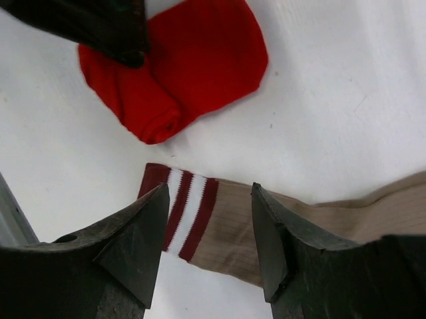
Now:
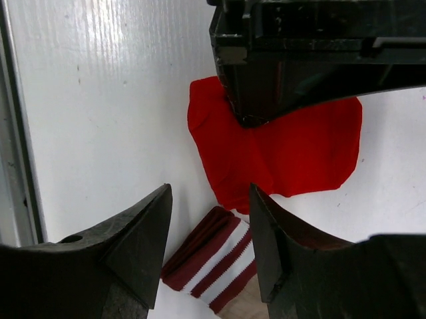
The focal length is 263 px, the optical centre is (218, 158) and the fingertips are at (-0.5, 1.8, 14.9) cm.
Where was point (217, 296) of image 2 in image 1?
[182, 245]
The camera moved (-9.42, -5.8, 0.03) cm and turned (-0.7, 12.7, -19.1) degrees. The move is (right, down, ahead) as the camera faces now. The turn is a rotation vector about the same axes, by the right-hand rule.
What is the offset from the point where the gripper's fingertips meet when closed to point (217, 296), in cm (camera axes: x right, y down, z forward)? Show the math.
Same point in image 1: (182, 245)
Lens distortion: small
Without the rotation = (182, 245) rotated by (0.7, -12.7, 19.1) degrees = (92, 220)
Disparity in x = 92 - 217 = -125 px
Pixels from centre = 92 - 218 = -126 px
Depth = (focal length × move right - pixels from centre × move ahead) / disparity = (263 × (-9.42) - (-126) × 0.03) / (-125) = (-2477.46 - (-3.78)) / (-125) = -2473.68 / (-125) = 19.8 cm
Right of the camera = (x - centre x) × depth / focal length = (217 - 218) × 19.8 / 263 = -0.1 cm
Down from the camera = (y - centre y) × depth / focal length = (296 - 158) × 19.8 / 263 = 10.4 cm
From the fingertips = (right, down, depth) - fingertips = (-0.1, 10.4, 19.8) - (-0.5, 1.8, 14.9) = (0.4, 8.6, 4.9) cm
If I closed now, would that point be between the fingertips? no
